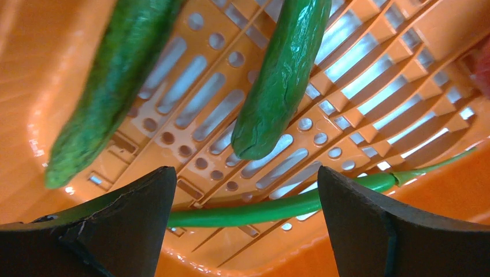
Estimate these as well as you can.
Operator question: is the tub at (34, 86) to the gripper's left in this view? Yep
What is the separation between the fingertips and the peppers (cm)? Just the number. 6.0
Please tell me the depth of the tub as seen from the camera. (Unit: cm) Just the number. 16.5
